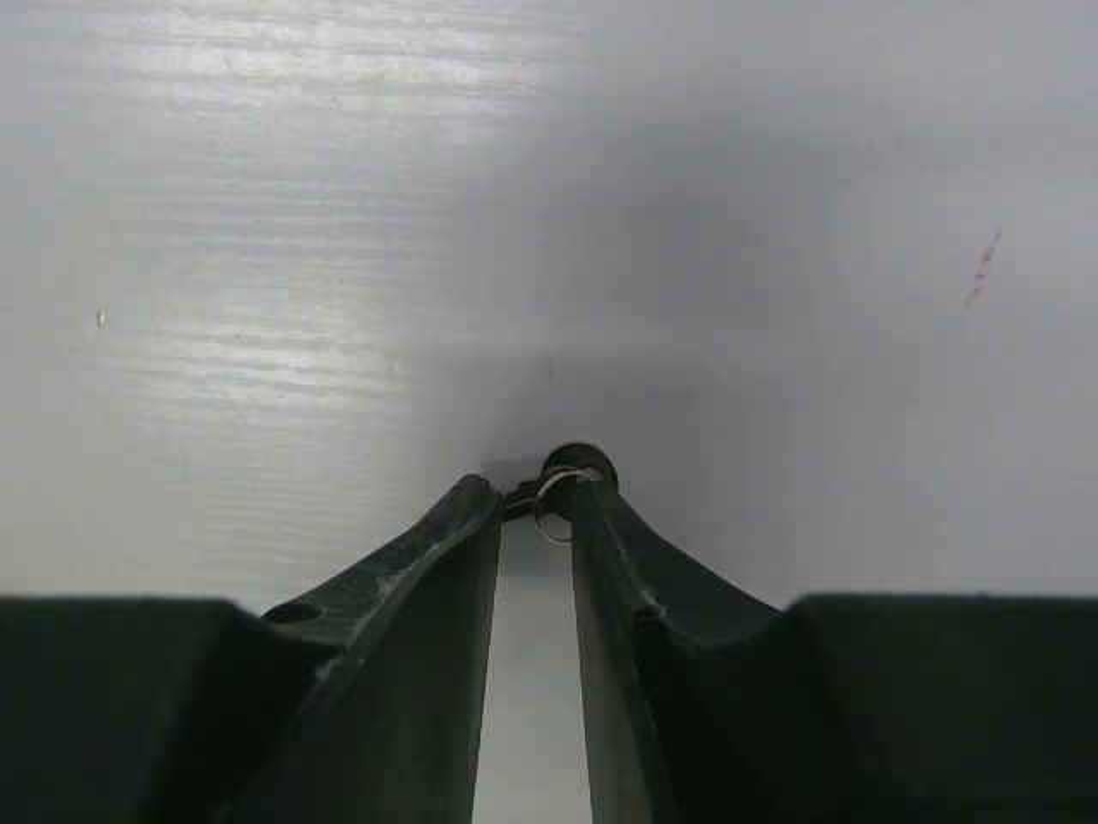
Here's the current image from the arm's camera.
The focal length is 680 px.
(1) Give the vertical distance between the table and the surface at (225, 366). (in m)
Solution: 0.000 metres
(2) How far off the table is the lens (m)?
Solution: 0.141 metres
